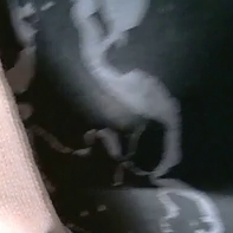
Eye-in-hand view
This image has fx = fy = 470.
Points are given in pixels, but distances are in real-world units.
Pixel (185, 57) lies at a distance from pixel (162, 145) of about 1.1 inches.
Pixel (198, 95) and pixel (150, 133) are 0.8 inches apart.
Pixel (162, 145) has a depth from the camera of 5.8 inches.
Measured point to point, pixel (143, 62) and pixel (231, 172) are 1.7 inches apart.
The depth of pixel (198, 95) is 5.4 inches.
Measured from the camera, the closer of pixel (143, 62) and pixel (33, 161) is pixel (143, 62).
